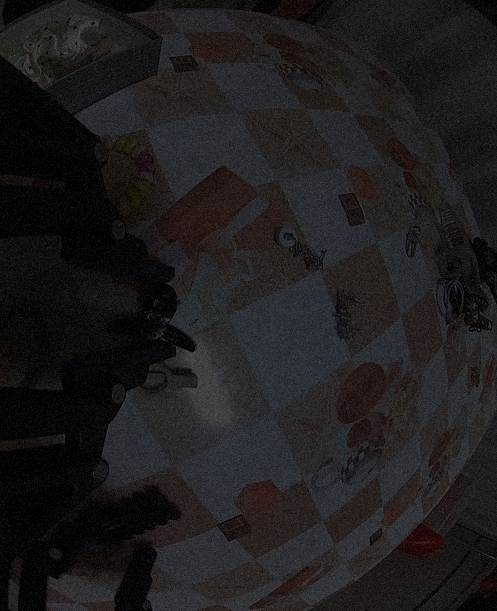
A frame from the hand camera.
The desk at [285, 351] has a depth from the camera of 150 millimeters.
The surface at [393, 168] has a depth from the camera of 204 millimeters.
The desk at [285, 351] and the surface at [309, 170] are 126 millimeters apart.
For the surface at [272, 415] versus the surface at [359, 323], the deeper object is the surface at [359, 323].
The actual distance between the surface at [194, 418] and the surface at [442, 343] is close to 253 millimeters.
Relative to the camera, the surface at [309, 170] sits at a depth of 164 millimeters.
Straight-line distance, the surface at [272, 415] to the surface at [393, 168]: 248 millimeters.
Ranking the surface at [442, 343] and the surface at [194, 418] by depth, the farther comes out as the surface at [442, 343].
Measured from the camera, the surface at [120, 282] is 120 millimeters away.
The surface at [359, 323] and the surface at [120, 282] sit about 154 millimeters from each other.
